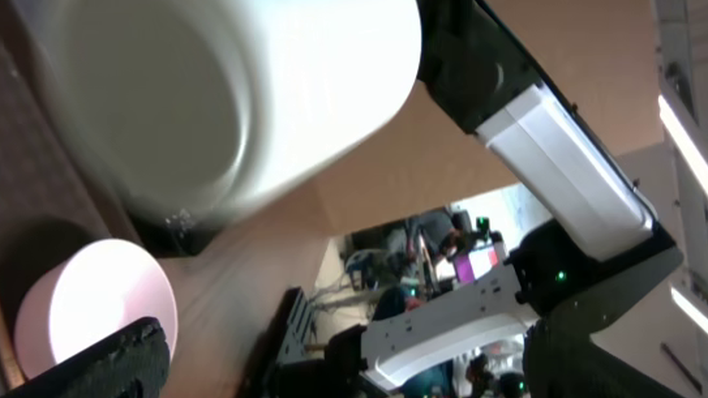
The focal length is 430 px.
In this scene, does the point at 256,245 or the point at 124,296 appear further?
the point at 256,245

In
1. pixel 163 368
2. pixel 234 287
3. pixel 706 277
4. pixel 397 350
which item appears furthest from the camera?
pixel 706 277

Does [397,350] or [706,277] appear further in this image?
[706,277]

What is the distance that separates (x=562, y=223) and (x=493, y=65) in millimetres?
141

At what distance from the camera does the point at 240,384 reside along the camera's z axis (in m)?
0.51

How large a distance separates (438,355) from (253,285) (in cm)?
29.5

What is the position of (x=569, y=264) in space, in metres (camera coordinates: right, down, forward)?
(0.174, 0.053, 0.348)

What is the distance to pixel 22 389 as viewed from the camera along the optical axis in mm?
61

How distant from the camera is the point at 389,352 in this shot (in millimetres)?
447

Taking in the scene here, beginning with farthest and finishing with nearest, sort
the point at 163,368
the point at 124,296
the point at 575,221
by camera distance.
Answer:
1. the point at 124,296
2. the point at 575,221
3. the point at 163,368

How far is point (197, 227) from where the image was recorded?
46.2 centimetres

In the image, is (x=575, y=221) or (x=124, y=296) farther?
(x=124, y=296)

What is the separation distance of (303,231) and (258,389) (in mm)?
381

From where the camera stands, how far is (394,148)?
0.97 metres

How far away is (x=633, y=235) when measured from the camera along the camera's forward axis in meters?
0.32

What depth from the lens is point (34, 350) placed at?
0.857 ft

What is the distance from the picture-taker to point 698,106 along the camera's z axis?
2.57 metres

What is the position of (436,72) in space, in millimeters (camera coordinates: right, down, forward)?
(49, -76, 256)

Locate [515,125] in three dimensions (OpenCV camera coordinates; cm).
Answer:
(10.3, -4.7, 27.3)

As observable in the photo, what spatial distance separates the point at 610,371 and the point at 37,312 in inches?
12.51

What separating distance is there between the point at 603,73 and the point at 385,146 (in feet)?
1.56

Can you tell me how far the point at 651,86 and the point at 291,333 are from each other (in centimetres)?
87.0

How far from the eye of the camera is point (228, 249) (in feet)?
1.86
